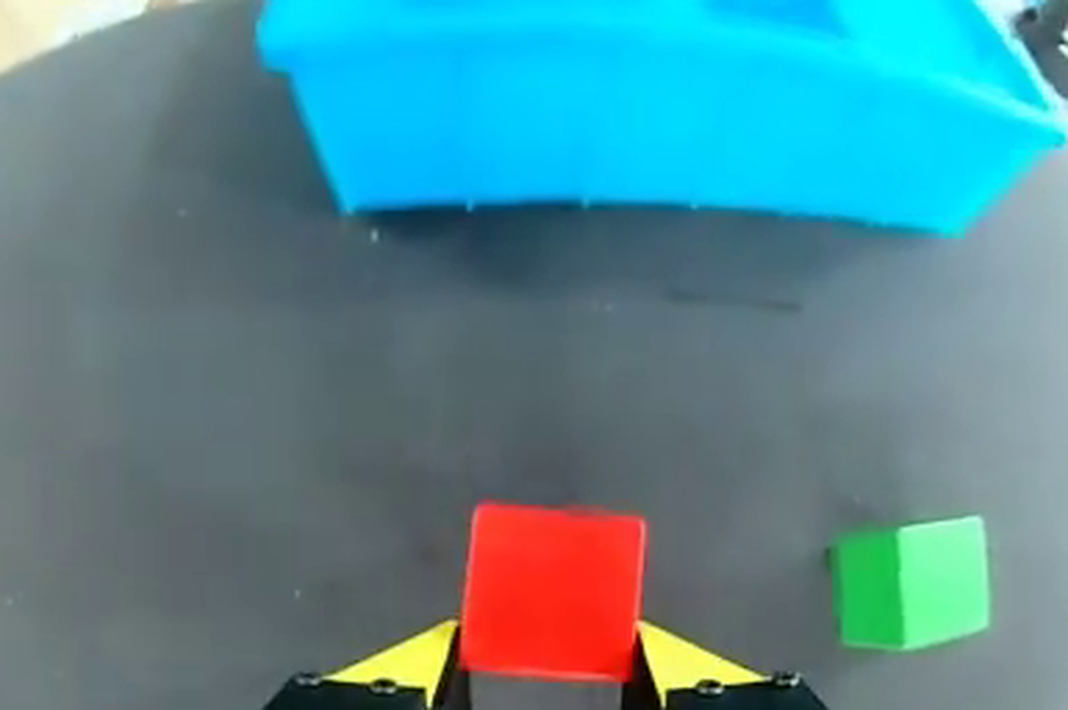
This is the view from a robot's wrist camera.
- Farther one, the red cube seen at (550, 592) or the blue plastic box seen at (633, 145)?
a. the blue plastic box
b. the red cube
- a. the blue plastic box
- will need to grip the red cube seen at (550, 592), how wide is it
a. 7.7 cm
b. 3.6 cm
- b. 3.6 cm
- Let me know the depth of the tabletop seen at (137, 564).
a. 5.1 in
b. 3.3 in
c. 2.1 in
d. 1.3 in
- a. 5.1 in
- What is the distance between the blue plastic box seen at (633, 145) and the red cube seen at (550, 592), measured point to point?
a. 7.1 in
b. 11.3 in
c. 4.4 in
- c. 4.4 in
